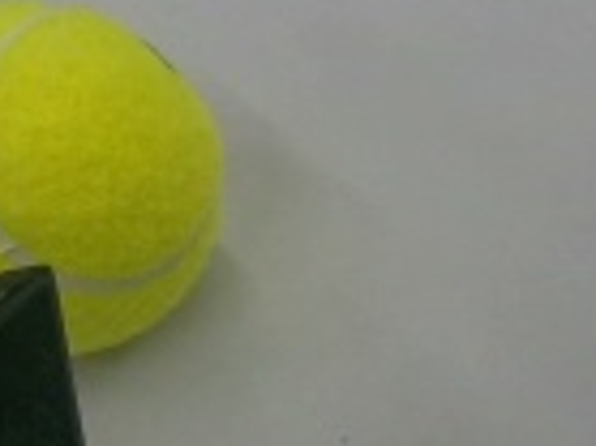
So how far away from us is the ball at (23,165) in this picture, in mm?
157
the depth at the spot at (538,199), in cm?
21.7
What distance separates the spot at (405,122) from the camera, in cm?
23.7
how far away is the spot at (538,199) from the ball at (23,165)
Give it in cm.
11.6
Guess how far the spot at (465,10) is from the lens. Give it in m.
0.261
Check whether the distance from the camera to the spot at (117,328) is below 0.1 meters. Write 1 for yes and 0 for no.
0
